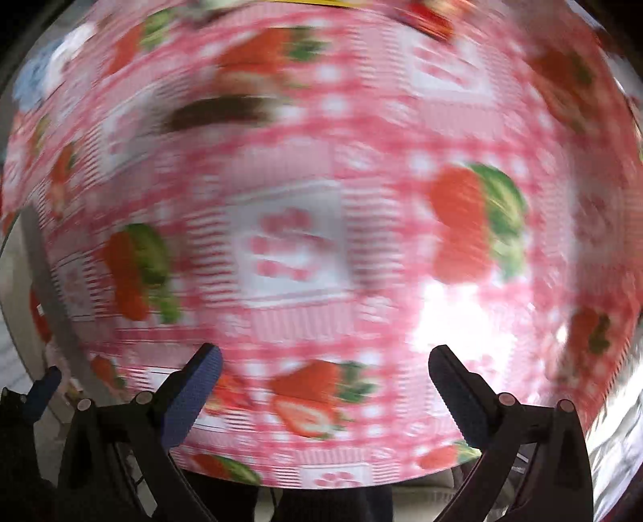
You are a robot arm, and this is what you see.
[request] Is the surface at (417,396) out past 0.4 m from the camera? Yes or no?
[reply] no
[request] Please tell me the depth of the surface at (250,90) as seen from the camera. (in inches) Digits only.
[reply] 4.6
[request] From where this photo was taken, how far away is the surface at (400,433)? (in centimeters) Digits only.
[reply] 17.3
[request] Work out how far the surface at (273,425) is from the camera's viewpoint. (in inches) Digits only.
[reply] 6.9
